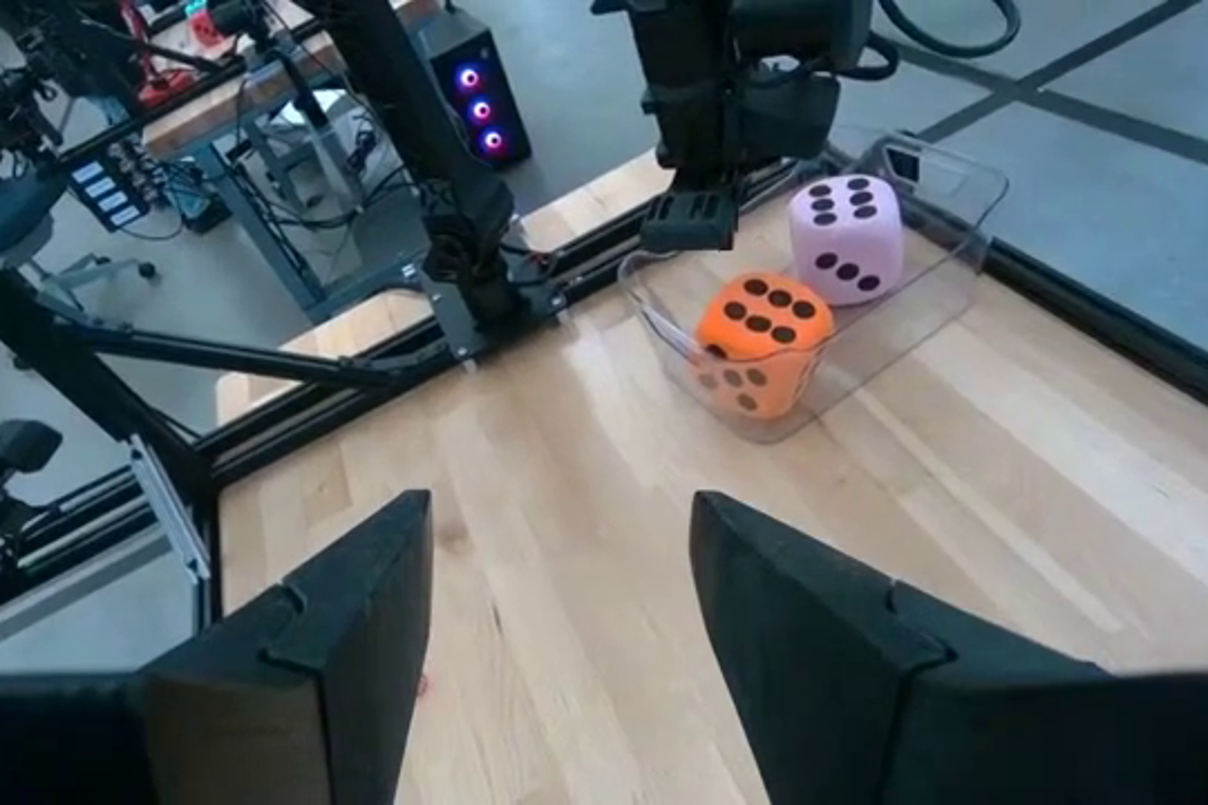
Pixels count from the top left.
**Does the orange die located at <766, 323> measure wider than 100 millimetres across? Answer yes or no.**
No

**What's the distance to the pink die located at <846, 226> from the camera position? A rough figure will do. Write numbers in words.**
Five hundred seventy-seven millimetres

